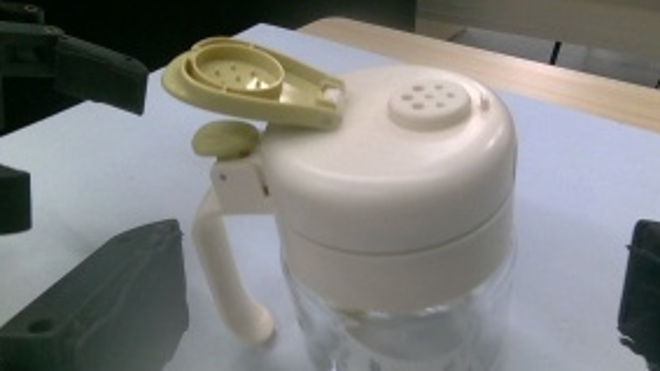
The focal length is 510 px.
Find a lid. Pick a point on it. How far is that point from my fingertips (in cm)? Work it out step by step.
Where the fingertips would meet: pixel (396, 239), depth ≈ 11.2 cm
Lid: pixel (388, 183), depth ≈ 13.0 cm
Forward = object depth - fingertip depth = 13.0 - 11.2 = 1.8 cm
Right of the fingertips ≈ -0.1 cm
Down from the fingertips ≈ -1.3 cm
Straight-line distance = √(forward² + right² + down²) = √(1.8² + (-0.1)² + (-1.3)²) = 2.2 cm
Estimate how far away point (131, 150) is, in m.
0.387
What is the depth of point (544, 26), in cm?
144.9
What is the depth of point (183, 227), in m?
0.307
